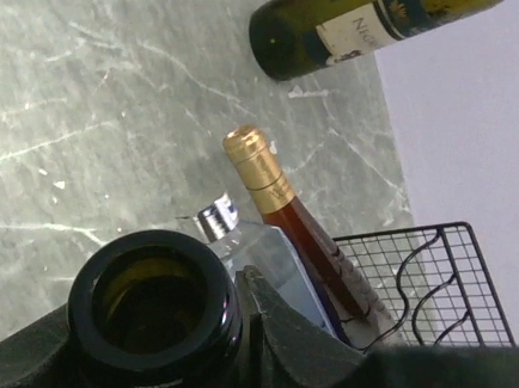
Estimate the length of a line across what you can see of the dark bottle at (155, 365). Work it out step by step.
Actual span: about 3.1 cm
Endpoints: (84, 373), (237, 356)
Span in pixels = sqrt((237 - 84)^2 + (373 - 356)^2) = 154 px
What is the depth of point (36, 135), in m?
0.301
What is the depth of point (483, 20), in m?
0.584
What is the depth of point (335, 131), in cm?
55.5
